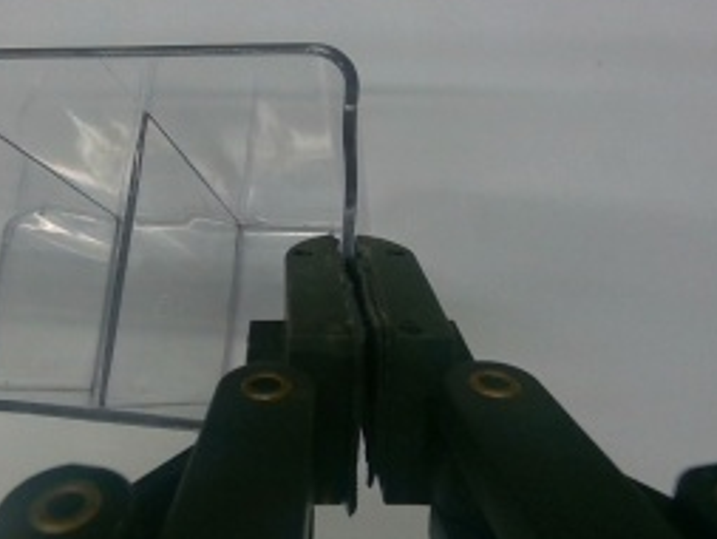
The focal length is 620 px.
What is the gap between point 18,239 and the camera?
19.9cm

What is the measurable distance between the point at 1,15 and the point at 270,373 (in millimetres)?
220

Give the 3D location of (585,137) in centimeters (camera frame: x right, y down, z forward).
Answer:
(6.7, -4.0, 19.2)

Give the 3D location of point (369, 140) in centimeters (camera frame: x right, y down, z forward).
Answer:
(0.3, -4.1, 19.7)

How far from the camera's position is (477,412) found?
70 mm

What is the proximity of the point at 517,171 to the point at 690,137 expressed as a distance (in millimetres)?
50

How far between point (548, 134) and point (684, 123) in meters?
0.04

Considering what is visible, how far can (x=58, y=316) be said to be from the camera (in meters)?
0.19

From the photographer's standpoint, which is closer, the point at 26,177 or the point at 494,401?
the point at 494,401

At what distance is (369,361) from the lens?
0.08 meters

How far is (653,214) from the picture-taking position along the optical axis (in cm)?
18.7

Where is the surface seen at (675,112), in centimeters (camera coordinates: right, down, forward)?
(9.4, -4.7, 19.2)

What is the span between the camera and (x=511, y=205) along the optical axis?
19.0 cm

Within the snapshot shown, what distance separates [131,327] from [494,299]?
112mm

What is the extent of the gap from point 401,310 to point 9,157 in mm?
182

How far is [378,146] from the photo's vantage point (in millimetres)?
196

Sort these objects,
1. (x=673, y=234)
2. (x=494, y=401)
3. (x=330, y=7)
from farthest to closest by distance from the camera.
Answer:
(x=330, y=7) > (x=673, y=234) > (x=494, y=401)

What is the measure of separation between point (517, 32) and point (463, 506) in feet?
0.56

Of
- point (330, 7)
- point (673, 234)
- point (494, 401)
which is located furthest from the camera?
point (330, 7)

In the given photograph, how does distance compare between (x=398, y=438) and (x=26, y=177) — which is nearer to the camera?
(x=398, y=438)

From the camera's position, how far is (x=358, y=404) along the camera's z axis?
8.1 centimetres

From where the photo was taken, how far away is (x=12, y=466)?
7.22 inches
